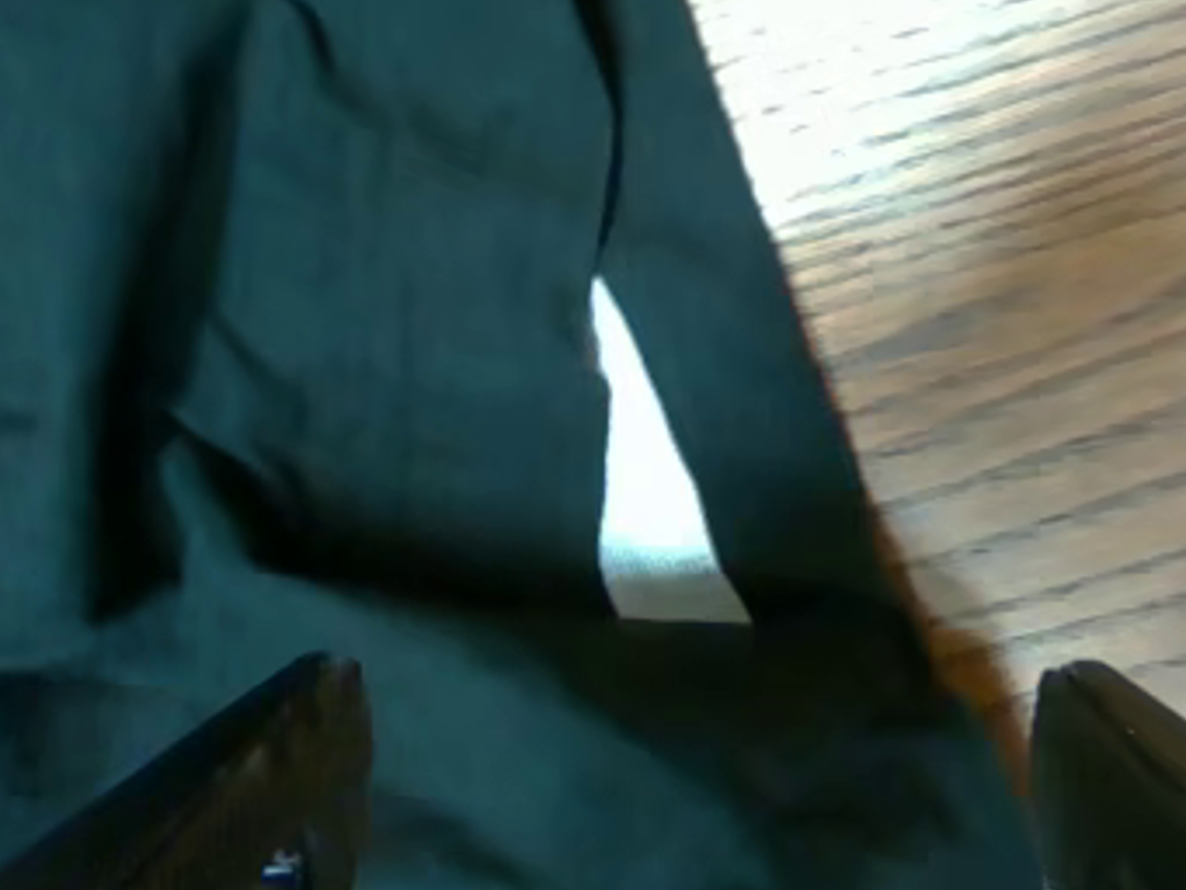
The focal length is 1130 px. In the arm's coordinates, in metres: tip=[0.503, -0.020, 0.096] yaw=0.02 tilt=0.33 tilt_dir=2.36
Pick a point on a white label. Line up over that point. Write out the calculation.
White label: at (652, 502)
Spot straight below the gripper: (839, 396)
Error right in the picture ≈ -0.033 m
Error up in the picture ≈ -0.023 m
Picture right, in the arm's axes = (cos(yaw), sin(yaw)) = (cos(0.02), sin(0.02)) = (1.000, 0.020)
Picture up, in the arm's axes = (-sin(yaw), cos(yaw)) = (-0.020, 1.000)
Move = error right * picture right + error up * picture up = -0.033 * (1.000, 0.020) + (-0.023) * (-0.020, 1.000) = (-0.033, -0.024) m
Target = tip + move = (0.503, -0.020) + (-0.033, -0.024) = (0.470, -0.044) m
Distance to move = sqrt((-0.033)^2 + (-0.024)^2) = 0.041 m
Lined up to begin with (within 0.02 m)? 0.041 >= 0.02, so no
